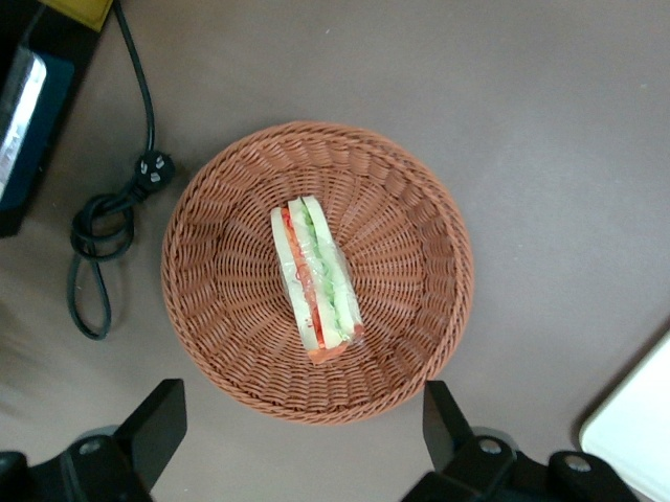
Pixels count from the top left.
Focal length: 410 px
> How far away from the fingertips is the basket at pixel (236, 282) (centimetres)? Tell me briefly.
About 28.0 cm from the basket at pixel (236, 282).
